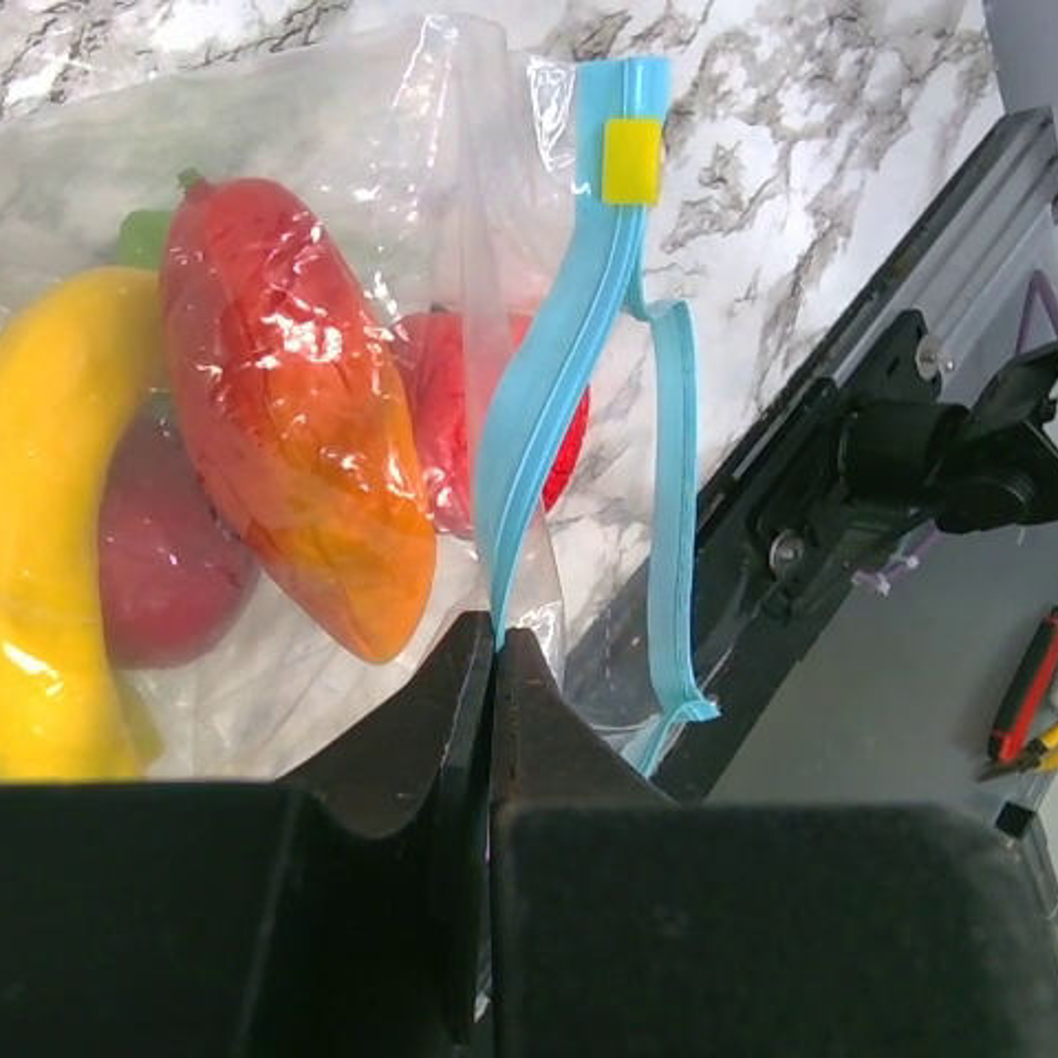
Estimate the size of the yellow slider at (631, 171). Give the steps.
Real size ~ 1.2 cm
Edge pixels: (631, 117), (631, 206)
Apparent size = 206 - 117 = 89 px
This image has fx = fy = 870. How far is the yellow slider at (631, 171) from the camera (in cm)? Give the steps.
Depth = focal length * real size / apparent size = 870 * 1.2 / 89 = 11.7 cm
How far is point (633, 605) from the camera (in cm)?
44.0
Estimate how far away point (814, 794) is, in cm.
57.9
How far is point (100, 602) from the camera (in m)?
0.200
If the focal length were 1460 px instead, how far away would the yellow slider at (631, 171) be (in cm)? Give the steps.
Depth = focal length * real size / apparent size = 1460 * 1.2 / 89 = 19.7 cm
